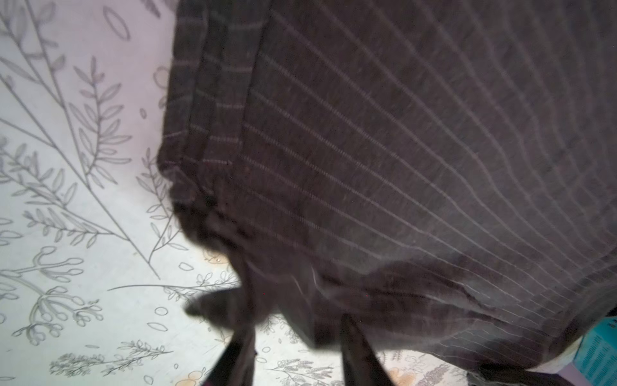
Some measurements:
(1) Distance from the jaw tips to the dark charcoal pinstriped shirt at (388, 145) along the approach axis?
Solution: Approximately 3.6 cm.
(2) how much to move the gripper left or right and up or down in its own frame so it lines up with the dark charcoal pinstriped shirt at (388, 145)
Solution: Move 4.1 cm right and 6.6 cm up.
